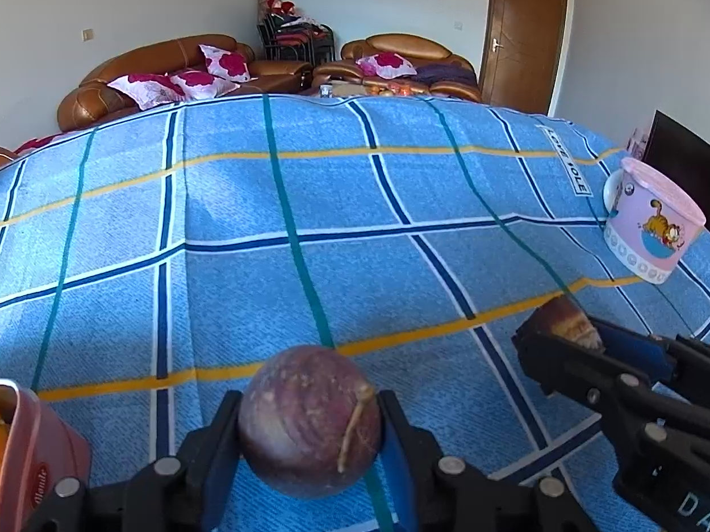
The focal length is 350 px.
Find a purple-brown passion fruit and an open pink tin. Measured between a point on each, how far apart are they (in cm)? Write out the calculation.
Purple-brown passion fruit: pixel (310, 421), depth ≈ 8.8 cm
Open pink tin: pixel (52, 462), depth ≈ 8.7 cm
Gap across the image ≈ 9.2 cm
Depth gap = 8.8 − 8.7 = 0.1 cm
Distance = √(gap across the image² + depth gap²) = √(9.2² + 0.1²) = 9.2 cm
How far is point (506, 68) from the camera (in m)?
2.661
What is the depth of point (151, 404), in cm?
13.6
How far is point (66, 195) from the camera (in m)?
0.211
